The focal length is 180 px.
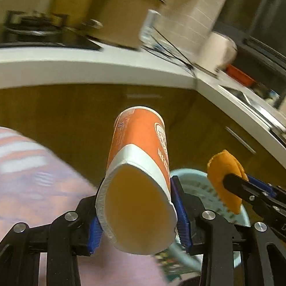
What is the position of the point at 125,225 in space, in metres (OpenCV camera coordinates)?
(-0.010, 0.046, 0.091)

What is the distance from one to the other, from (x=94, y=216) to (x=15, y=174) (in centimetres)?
18.5

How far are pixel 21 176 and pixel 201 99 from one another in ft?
2.05

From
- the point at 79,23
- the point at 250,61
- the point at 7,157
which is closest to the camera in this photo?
the point at 7,157

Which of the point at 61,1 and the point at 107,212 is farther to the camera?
the point at 61,1

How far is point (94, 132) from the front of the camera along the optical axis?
1.620 feet

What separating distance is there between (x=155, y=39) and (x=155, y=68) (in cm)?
80.2

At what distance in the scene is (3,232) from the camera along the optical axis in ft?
0.44

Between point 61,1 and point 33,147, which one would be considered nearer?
point 33,147

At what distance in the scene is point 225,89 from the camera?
66.7 cm

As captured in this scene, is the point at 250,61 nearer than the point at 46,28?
No

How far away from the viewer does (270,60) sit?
833mm

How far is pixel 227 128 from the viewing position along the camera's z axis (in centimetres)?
58.5

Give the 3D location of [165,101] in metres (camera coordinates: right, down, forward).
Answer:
(0.077, -0.146, 0.603)

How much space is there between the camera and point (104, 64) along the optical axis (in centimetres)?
34.2

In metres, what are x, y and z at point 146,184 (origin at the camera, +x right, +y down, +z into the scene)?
(0.002, 0.020, 0.085)

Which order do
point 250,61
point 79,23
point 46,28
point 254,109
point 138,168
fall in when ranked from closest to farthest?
point 138,168 → point 46,28 → point 79,23 → point 254,109 → point 250,61

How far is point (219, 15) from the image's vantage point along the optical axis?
1.02m

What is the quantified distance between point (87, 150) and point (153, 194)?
18.69 inches

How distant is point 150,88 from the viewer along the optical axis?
1.672ft

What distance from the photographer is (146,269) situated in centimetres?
18.1

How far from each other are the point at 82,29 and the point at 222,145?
2.120 ft

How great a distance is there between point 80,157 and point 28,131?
21.1cm
